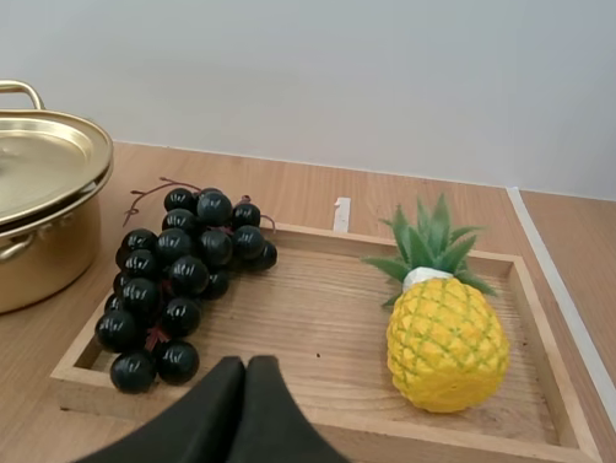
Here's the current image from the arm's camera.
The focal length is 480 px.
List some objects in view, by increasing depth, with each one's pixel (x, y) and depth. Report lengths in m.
yellow toy pineapple: [448, 349], 0.213 m
black grape bunch: [162, 287], 0.248 m

